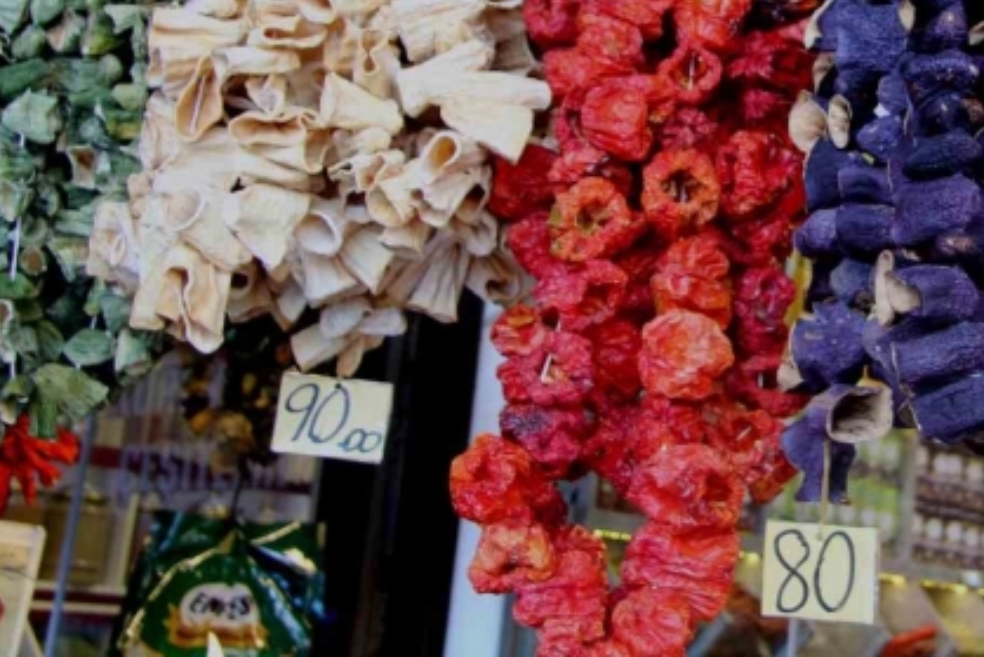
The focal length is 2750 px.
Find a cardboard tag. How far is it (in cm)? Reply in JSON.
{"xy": [820, 573], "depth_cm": 158.4}
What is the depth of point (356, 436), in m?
1.759
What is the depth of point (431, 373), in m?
2.314
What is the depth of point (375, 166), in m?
1.675
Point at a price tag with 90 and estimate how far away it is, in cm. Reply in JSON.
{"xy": [333, 417], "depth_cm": 176.5}
